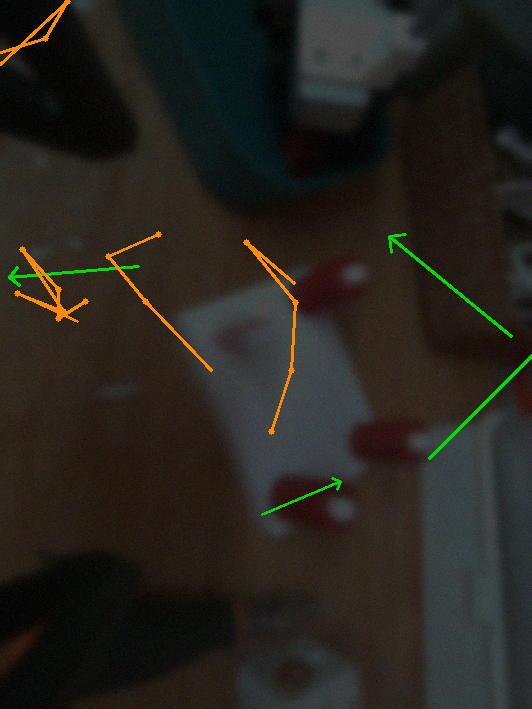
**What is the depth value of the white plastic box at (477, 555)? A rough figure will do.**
320 millimetres

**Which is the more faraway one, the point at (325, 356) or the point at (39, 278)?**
The point at (325, 356)

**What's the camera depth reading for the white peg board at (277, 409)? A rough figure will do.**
296 millimetres

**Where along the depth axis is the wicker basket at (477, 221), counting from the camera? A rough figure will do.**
371 millimetres

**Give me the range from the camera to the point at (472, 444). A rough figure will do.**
337 millimetres

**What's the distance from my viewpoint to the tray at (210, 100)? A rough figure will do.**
241 millimetres

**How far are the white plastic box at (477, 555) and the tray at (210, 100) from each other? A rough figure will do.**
360 millimetres

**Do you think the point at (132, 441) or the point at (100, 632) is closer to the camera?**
The point at (100, 632)

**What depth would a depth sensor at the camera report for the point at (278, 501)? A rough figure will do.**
272 millimetres

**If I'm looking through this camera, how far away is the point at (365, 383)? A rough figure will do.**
366 millimetres

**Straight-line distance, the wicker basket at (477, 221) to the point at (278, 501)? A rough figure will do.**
289 millimetres

